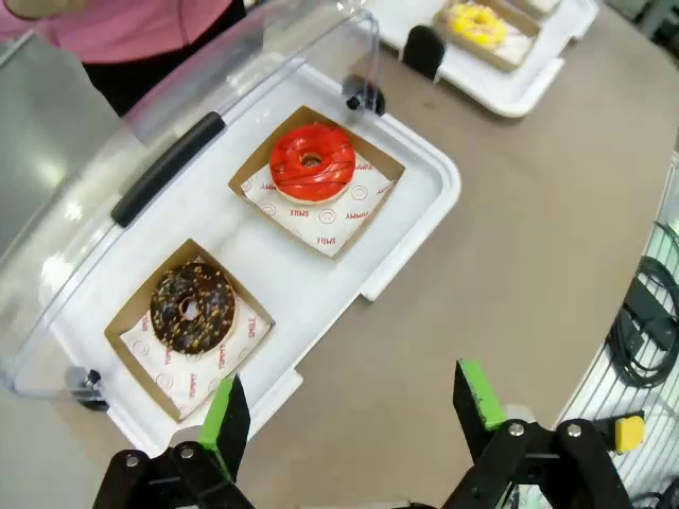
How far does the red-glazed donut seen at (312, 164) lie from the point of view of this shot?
That's 41.2 centimeters.
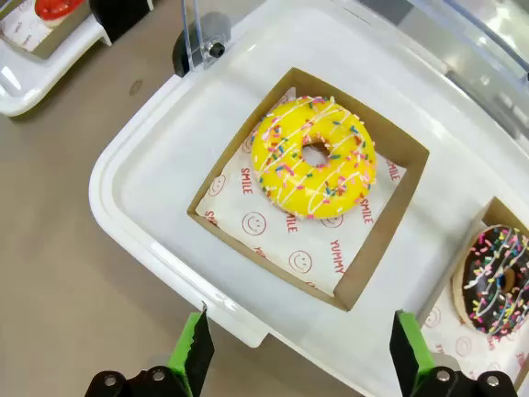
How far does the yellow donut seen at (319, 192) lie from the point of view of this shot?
That's 22.1 centimeters.
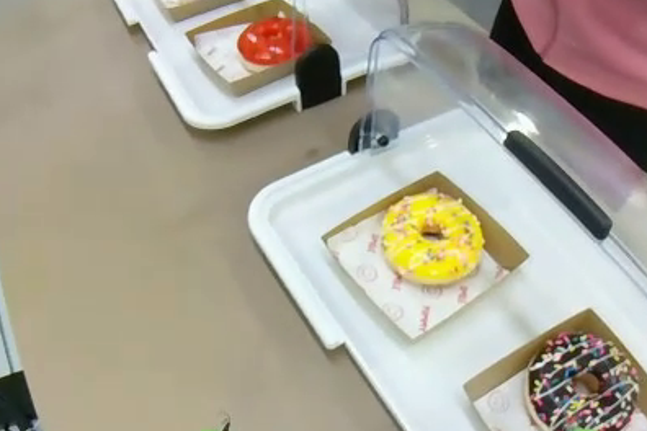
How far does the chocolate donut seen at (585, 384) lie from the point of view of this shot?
That's 45.4 centimeters.
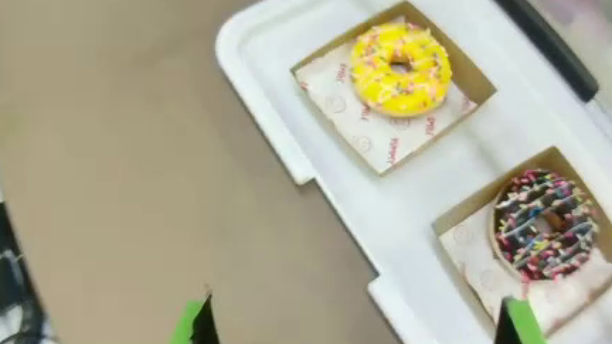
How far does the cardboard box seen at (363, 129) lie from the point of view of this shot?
That's 45.8 centimeters.
